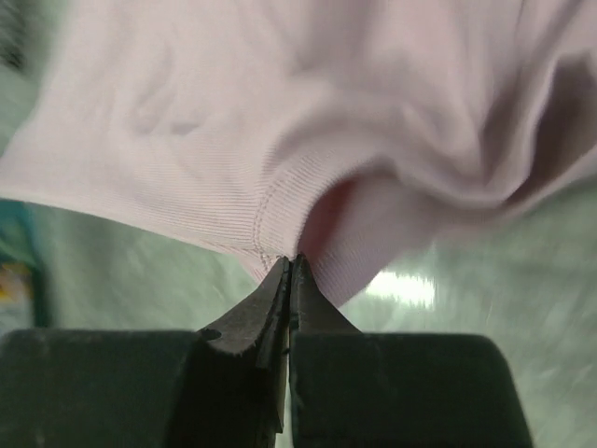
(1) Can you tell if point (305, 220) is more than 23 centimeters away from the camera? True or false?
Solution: false
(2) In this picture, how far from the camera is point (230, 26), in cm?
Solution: It's about 26.6 centimeters away.
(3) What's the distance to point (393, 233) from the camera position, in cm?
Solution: Point (393, 233) sits about 20.6 centimeters away.
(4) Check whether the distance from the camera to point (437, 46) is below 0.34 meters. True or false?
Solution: true
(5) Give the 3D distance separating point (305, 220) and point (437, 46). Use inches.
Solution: It's about 4.8 inches.
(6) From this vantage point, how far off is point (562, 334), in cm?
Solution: Close to 18.8 centimeters.
